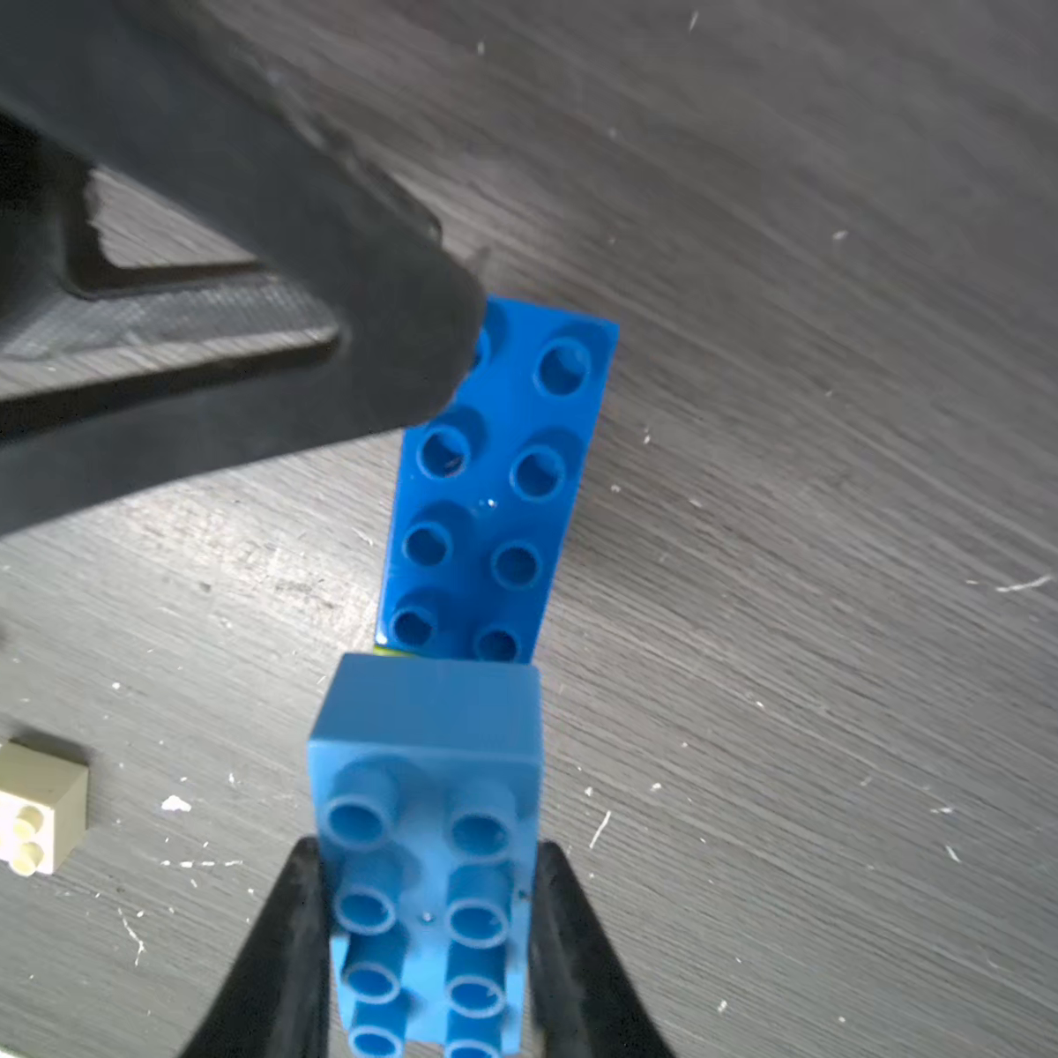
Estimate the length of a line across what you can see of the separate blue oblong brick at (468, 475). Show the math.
Actual size ~ 2.9 cm
Edge pixels: (401, 458), (574, 504)
Size in pixels = sqrt((574 - 401)**2 + (504 - 458)**2) = 179 px
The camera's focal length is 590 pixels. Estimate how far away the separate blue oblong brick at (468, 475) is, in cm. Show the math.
Distance = focal length * actual size / size in pixels = 590 * 2.9 / 179 = 9.6 cm
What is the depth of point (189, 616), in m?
0.188
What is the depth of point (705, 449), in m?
0.153
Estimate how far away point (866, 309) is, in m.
0.138
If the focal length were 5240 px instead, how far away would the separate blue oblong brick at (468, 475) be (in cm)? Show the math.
Distance = focal length * actual size / size in pixels = 5240 * 2.9 / 179 = 84.9 cm
